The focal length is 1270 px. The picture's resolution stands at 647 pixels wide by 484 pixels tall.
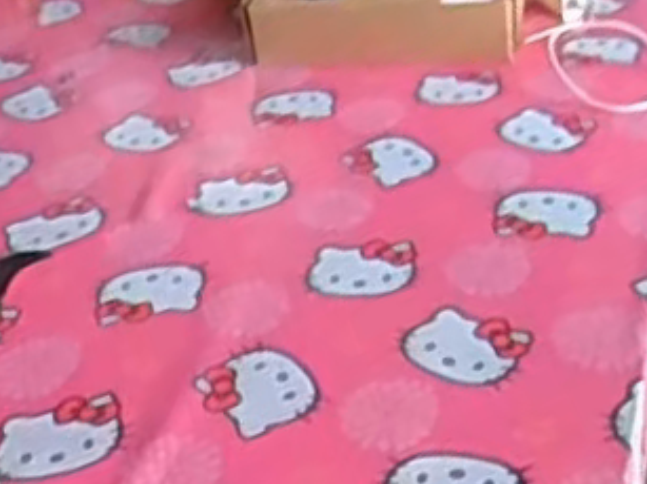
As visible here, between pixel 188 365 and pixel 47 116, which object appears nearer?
pixel 188 365

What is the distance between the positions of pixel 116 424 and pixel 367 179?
1.152 ft

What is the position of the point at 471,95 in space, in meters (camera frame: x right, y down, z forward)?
(0.142, -0.141, 1.209)

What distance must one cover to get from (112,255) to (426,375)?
0.991ft

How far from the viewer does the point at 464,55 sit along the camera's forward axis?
1.277m

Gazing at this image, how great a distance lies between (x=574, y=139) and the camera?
110.7 cm

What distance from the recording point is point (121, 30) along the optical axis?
146.6 cm

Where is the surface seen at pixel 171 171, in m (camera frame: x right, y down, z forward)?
(-0.137, -0.064, 1.139)

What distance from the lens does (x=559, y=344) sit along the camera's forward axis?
33.91 inches

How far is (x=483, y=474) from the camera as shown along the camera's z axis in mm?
751

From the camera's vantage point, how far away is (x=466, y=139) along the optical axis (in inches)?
44.47

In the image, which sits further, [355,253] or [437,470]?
[355,253]

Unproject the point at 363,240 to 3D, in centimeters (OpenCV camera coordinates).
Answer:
(3.1, -0.1, 99.8)

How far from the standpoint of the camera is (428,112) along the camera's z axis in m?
1.187

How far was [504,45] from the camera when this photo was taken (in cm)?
126.2

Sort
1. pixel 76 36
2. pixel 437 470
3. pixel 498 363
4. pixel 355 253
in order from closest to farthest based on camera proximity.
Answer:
pixel 437 470 < pixel 498 363 < pixel 355 253 < pixel 76 36

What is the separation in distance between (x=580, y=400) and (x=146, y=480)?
273 mm

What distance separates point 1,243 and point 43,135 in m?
0.208

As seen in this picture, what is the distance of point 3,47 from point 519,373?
861 mm

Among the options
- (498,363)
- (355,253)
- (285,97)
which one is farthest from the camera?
(285,97)

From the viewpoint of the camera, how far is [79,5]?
157.5cm

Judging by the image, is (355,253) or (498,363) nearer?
(498,363)

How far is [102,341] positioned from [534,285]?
1.026 feet
